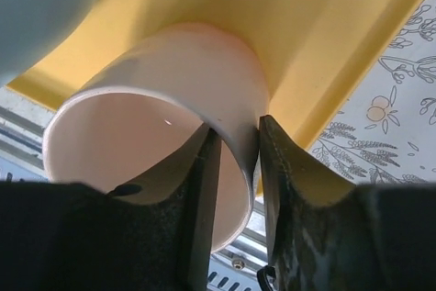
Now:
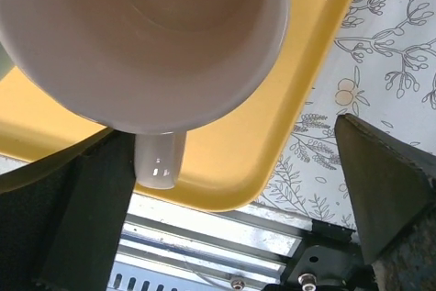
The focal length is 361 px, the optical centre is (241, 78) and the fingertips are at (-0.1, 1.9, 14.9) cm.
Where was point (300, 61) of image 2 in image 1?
[340, 72]
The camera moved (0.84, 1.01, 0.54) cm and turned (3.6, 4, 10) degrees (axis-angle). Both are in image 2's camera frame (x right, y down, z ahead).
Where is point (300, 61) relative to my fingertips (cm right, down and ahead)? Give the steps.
In image 1: (340, 72)
Lens distortion: small
Corrected for the turn = (340, 72) rotated by (-3.6, -4, -10) degrees = (313, 80)
Parallax in y = 80 − 61 = 19 px
Pixels from centre = 80 − 78 = 2 px
Depth = (focal length × move down − pixels from centre × move ahead) / parallax = (361 × 1.01 − 2 × 0.54) / 19 = (364.61 − 1.08) / 19 = 363.53 / 19 = 19.1 cm
Right of the camera = (x − centre x) × depth / focal length = (300 − 241) × 19.1 / 361 = 3.1 cm
Down from the camera = (y − centre y) × depth / focal length = (61 − 78) × 19.1 / 361 = -0.9 cm
From the fingertips = (right, down, depth) − fingertips = (3.1, -0.9, 19.1) − (-0.1, 1.9, 14.9) = (3.2, -2.8, 4.2) cm
Is that point where the fingertips would close? no
